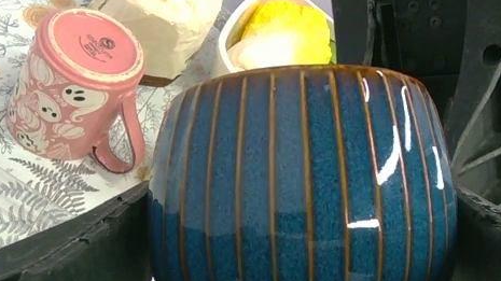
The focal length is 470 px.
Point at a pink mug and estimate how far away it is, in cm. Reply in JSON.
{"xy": [81, 74], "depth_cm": 35.0}
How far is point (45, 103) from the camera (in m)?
0.370
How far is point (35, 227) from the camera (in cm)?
38.1
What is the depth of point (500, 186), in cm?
19.6
